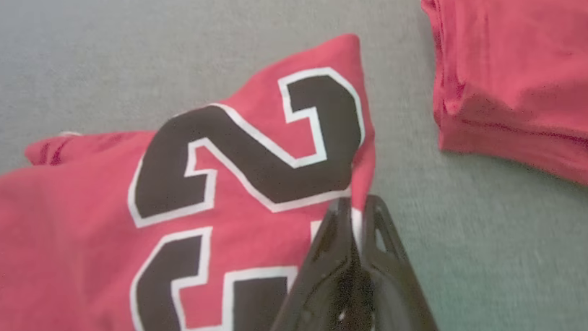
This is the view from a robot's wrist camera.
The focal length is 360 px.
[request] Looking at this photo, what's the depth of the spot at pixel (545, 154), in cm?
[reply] 16 centimeters.
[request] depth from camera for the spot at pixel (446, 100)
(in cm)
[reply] 17 centimeters.
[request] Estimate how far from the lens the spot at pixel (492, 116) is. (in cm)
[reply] 16 centimeters.
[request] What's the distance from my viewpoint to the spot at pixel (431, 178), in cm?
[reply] 19 centimeters.
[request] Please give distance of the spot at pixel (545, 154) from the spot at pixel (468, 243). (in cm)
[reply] 6 centimeters.
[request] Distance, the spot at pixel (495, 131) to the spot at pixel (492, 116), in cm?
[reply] 1 centimeter.
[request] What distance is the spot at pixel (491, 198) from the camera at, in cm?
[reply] 17 centimeters.
